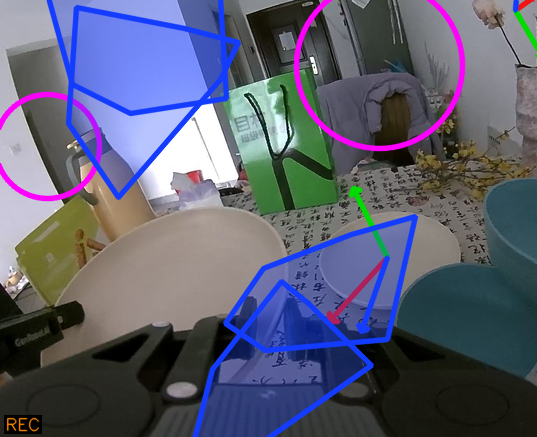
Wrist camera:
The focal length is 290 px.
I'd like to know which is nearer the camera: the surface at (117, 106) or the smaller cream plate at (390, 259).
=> the smaller cream plate at (390, 259)
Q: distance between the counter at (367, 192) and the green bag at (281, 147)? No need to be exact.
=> ~204 mm
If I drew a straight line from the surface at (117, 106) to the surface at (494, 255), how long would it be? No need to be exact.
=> ~3588 mm
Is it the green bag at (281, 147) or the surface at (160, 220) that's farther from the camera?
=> the green bag at (281, 147)
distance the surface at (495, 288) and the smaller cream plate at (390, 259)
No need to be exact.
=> ~187 mm
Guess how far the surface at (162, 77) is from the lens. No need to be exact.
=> ~2645 mm
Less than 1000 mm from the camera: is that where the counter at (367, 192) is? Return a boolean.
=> true
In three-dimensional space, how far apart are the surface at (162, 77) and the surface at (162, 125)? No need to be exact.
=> ~538 mm
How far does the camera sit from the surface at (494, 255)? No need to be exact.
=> ~185 mm
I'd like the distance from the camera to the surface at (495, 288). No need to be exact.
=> ~222 mm
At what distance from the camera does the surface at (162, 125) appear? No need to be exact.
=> ~2941 mm
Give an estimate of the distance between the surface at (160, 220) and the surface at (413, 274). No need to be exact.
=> ~324 mm
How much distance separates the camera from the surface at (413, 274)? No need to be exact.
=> ~360 mm
